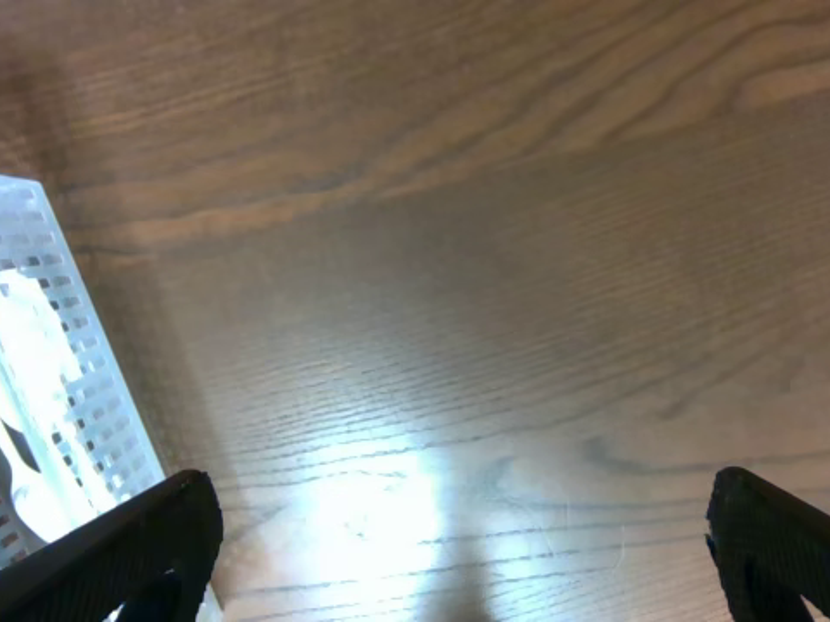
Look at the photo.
Prompt: I'd like the distance from the camera to the white plastic utensil near [37, 503]. Measure in centimetres.
Response: Relative to the camera, the white plastic utensil near [37, 503] sits at a depth of 36.8 cm.

Prompt: The white plastic utensil near [37, 503], left of the hand or right of it?
Response: The white plastic utensil near [37, 503] is positioned to the gripper's left.

